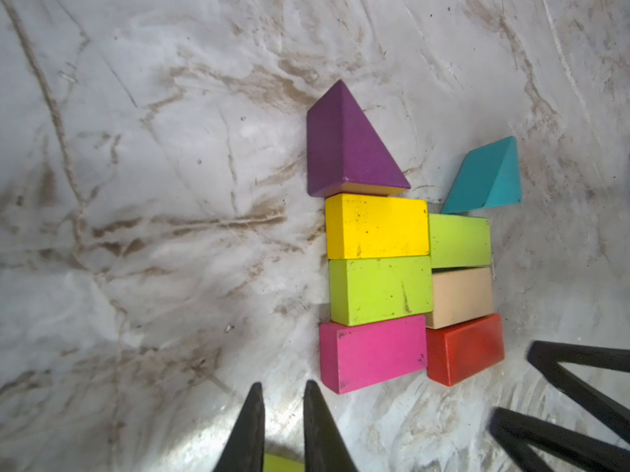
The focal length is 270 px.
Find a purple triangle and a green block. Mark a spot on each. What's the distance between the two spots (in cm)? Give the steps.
Purple triangle: at (347, 147), depth ~ 11.1 cm
Green block: at (380, 291), depth ~ 13.4 cm
Difference in the image plane ~ 6.4 cm
Depth difference = 13.4 - 11.1 = 2.3 cm
Total distance = sqrt(difference in the image plane**2 + depth difference**2) = sqrt(6.4**2 + 2.3**2) = 6.8 cm
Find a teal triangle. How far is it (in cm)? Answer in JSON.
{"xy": [482, 179], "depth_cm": 16.8}
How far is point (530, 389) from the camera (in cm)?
21.9
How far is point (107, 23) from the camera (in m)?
0.101
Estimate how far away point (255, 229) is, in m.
0.123
